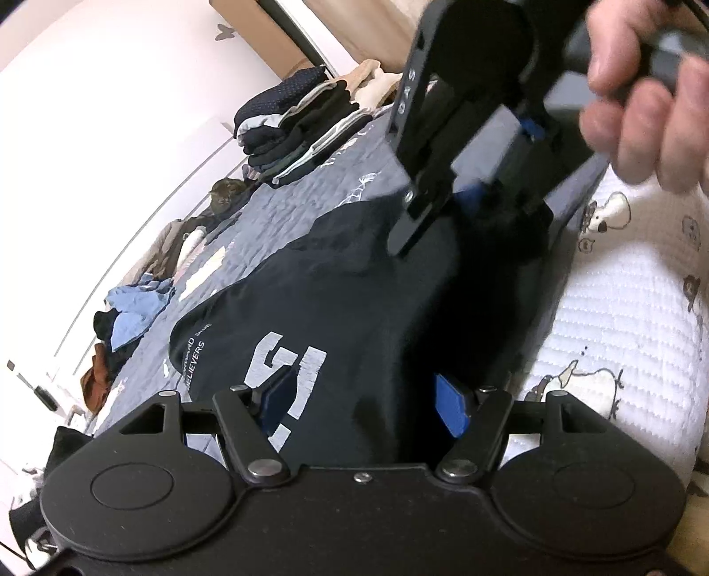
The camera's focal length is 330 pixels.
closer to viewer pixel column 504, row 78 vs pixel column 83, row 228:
pixel column 504, row 78
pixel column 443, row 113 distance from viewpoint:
4.7 inches
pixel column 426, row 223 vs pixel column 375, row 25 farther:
pixel column 375, row 25
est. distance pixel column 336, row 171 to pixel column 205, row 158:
57.8 inches
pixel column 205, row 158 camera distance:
66.2 inches
